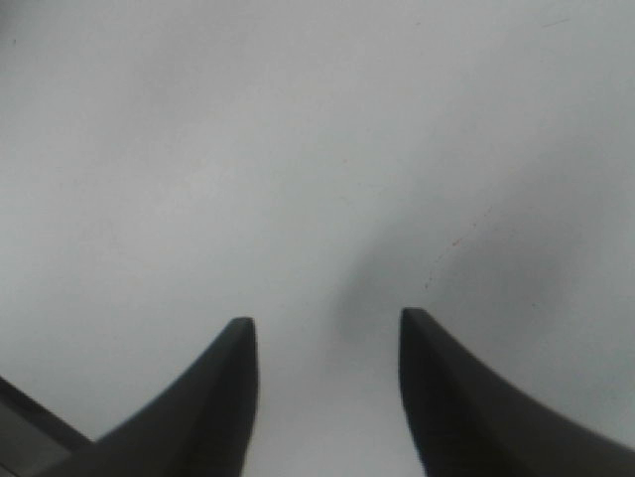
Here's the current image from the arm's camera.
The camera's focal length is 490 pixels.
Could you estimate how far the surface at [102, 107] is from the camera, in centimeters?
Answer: The depth is 21.1cm.
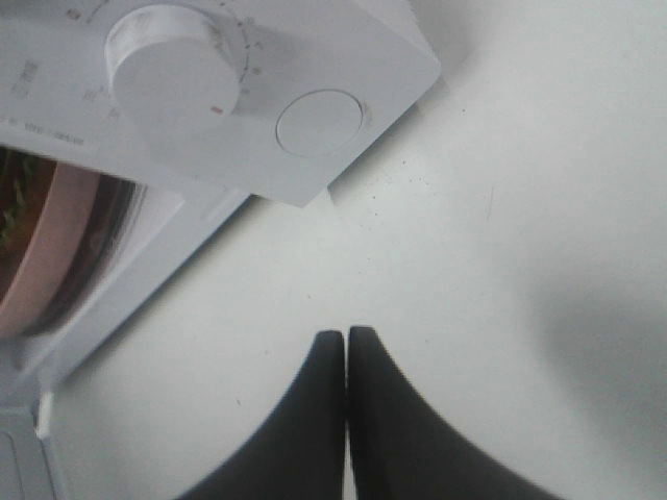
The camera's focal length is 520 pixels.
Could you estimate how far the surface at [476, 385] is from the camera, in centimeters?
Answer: The depth is 18.1cm.
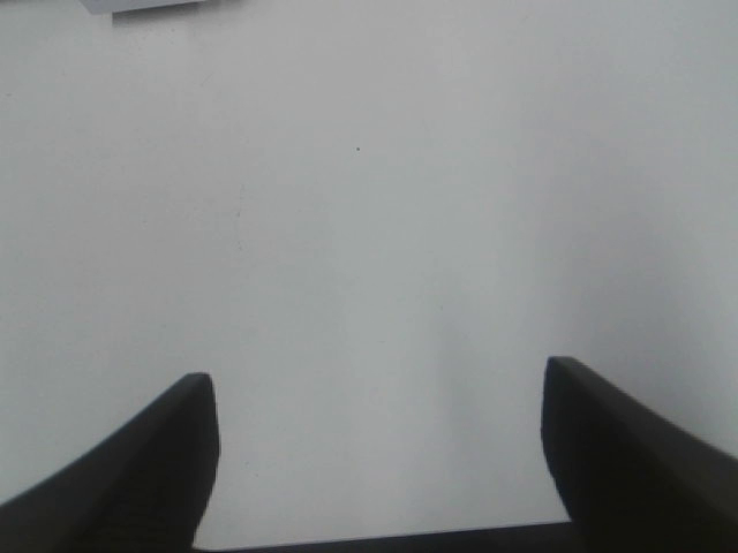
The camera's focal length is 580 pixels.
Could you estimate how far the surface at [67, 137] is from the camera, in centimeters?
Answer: The depth is 37.7cm.
